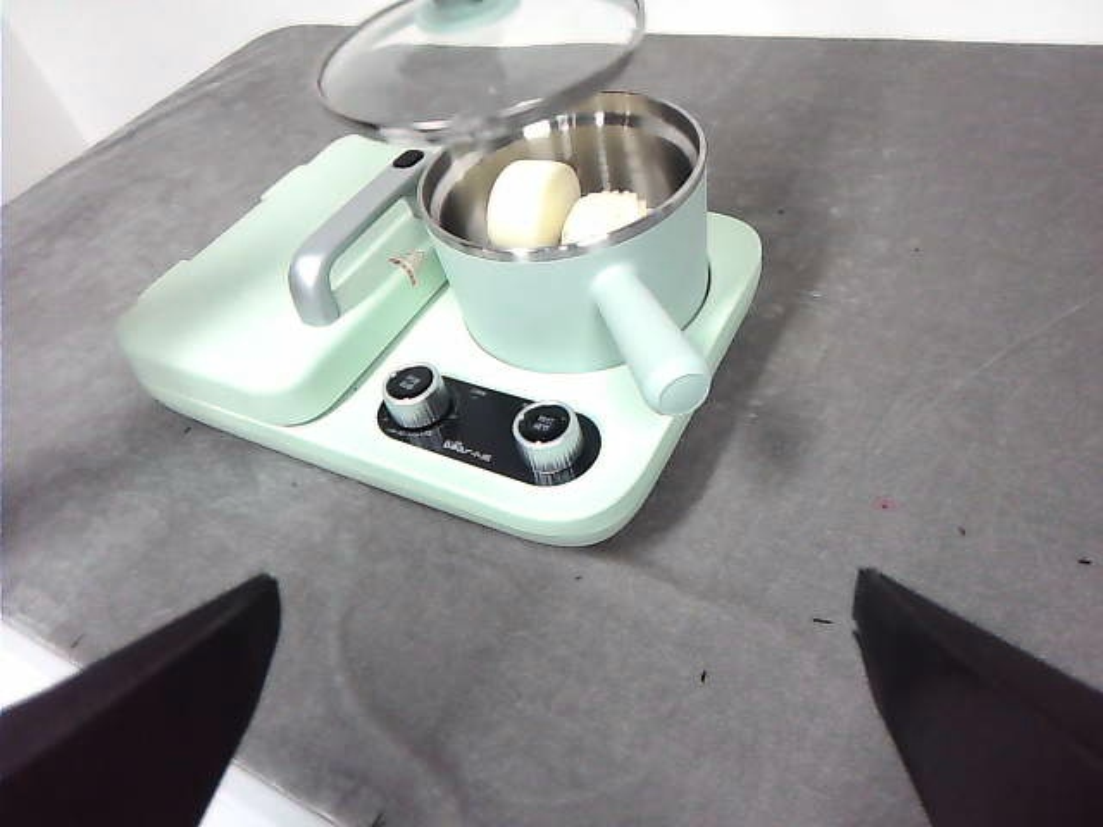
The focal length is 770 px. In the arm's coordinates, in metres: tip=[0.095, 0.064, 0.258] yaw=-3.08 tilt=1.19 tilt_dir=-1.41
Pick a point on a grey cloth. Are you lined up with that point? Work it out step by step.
Grey cloth: pixel (897, 397)
Spot straight below the gripper: below the picture
Offset right in the picture ≈ 0.140 m
Offset up in the picture ≈ 0.264 m
Picture right, in the arm's axes = (cos(yaw), sin(yaw)) = (cos(-3.08), sin(-3.08)) = (-0.998, -0.062)
Picture up, in the arm's axes = (-sin(yaw), cos(yaw)) = (0.062, -0.998)
Move = offset right × picture right + offset up × picture up = 0.140 × (-0.998, -0.062) + 0.264 × (0.062, -0.998) = (-0.123, -0.272) m
Target = tip + move = (0.095, 0.064) + (-0.123, -0.272) = (-0.028, -0.208) m
Distance to move = √((-0.123)² + (-0.272)²) = 0.299 m
Lined up (within 0.02 m)? 0.299 ≥ 0.02, so no
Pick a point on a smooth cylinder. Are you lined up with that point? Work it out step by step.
Smooth cylinder: pixel (529, 202)
Spot straight below the gripper: below the picture
Offset right in the picture ≈ -0.048 m
Offset up in the picture ≈ 0.331 m
Picture right, in the arm's axes = (cos(yaw), sin(yaw)) = (cos(-3.08), sin(-3.08)) = (-0.998, -0.062)
Picture up, in the arm's axes = (-sin(yaw), cos(yaw)) = (0.062, -0.998)
Move = offset right × picture right + offset up × picture up = -0.048 × (-0.998, -0.062) + 0.331 × (0.062, -0.998) = (0.068, -0.327) m
Target = tip + move = (0.095, 0.064) + (0.068, -0.327) = (0.163, -0.263) m
Distance to move = √(0.068² + (-0.327)²) = 0.334 m
Lined up (within 0.02 m)? 0.334 ≥ 0.02, so no
